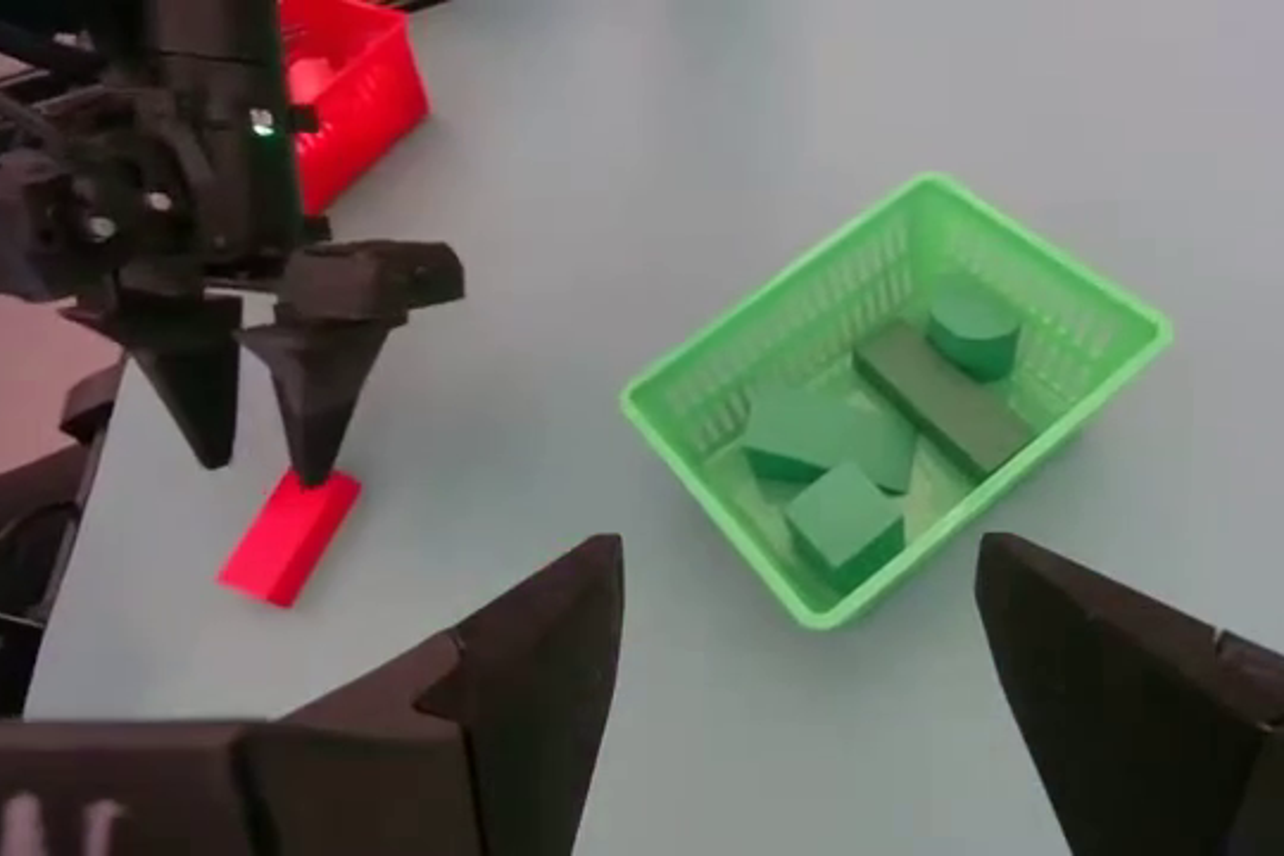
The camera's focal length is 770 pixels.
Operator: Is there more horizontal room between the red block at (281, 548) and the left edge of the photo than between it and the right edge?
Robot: no
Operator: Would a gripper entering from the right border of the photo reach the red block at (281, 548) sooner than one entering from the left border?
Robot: no
